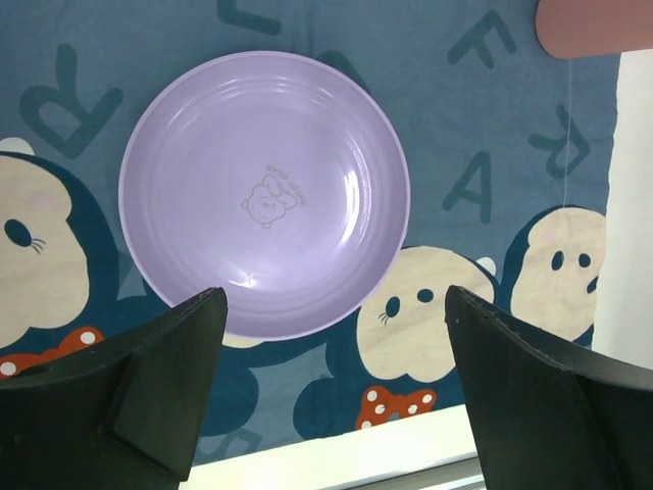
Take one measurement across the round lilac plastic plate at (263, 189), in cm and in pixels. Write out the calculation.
Actual size ≈ 19.7 cm
Opposite edges: (134, 131), (395, 255)
Size in the image = √((395 − 134)² + (255 − 131)²) = 289 px
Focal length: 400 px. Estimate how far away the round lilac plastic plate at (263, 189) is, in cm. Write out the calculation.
Depth = focal length × actual size / size in the image = 400 × 19.7 / 289 = 27.3 cm
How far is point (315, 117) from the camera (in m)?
0.286
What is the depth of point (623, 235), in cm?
39.3
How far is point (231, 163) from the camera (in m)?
0.282
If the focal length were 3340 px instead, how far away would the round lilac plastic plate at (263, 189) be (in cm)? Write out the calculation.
Depth = focal length × actual size / size in the image = 3340 × 19.7 / 289 = 227.7 cm
